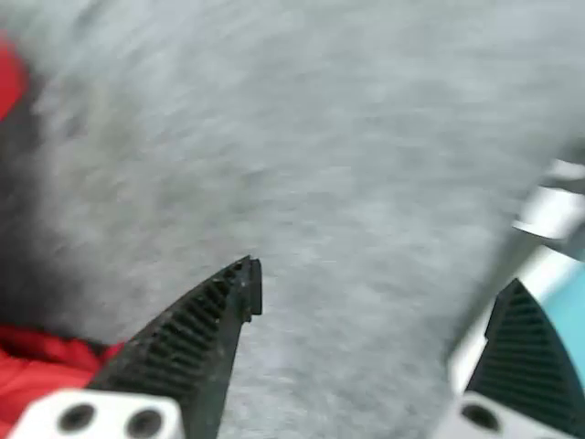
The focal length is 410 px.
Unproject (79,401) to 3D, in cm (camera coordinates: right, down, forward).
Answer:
(-3.7, 3.4, 7.5)

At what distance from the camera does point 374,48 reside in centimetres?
16.5

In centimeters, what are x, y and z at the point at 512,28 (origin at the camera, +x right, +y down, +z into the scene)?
(8.7, -7.1, 16.0)

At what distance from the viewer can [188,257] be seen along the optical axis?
0.207m

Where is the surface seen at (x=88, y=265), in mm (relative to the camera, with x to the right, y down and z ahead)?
(-101, 26, 212)

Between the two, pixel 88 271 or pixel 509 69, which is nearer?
pixel 509 69

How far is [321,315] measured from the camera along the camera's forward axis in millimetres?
217

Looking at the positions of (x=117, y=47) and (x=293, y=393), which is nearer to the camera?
(x=117, y=47)

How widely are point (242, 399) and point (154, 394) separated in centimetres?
17.6

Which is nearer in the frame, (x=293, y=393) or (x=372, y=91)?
(x=372, y=91)

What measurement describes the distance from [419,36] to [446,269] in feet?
0.354

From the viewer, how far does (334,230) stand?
0.646ft

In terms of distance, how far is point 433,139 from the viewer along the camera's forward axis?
0.586 ft

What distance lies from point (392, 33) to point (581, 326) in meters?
0.141

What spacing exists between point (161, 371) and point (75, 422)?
0.017 meters

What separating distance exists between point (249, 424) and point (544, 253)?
18.6cm

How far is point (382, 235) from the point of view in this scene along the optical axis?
0.649 feet

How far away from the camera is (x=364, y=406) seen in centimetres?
24.2

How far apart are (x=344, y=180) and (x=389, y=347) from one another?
9.9cm

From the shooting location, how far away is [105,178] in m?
0.193

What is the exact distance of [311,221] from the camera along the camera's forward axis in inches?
7.70
